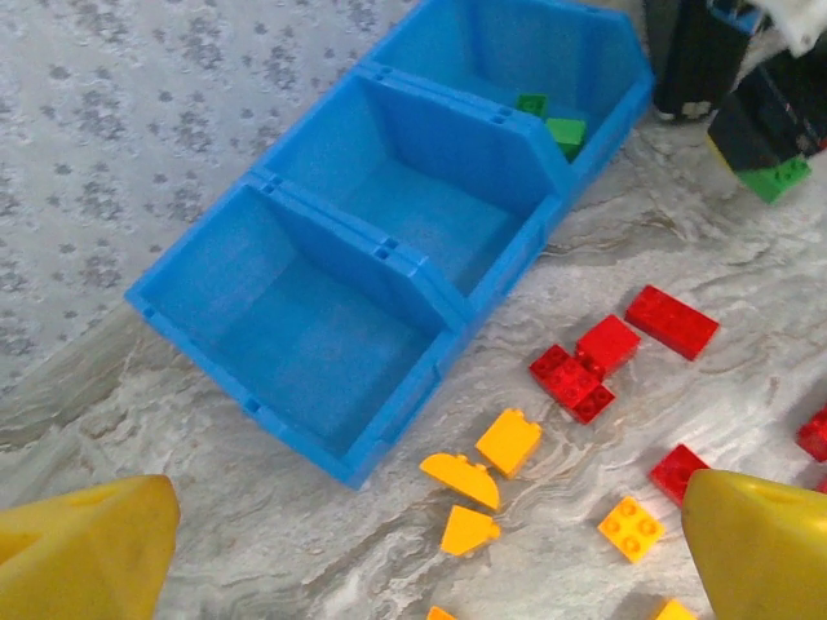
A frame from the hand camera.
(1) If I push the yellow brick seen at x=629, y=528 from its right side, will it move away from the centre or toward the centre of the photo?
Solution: toward the centre
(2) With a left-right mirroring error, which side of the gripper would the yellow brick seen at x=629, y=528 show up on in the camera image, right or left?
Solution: left
